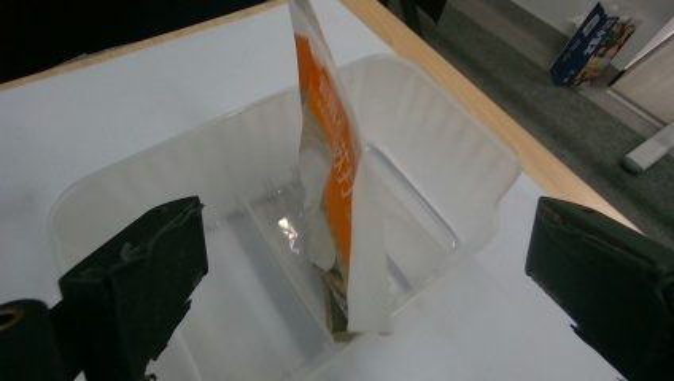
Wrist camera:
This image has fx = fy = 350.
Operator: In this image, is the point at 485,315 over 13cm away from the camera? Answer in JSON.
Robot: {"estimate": true}
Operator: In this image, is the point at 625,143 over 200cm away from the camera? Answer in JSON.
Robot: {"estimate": false}
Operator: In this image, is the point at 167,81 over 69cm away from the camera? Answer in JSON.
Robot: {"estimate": false}
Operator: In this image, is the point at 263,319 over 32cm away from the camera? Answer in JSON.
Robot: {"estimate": false}
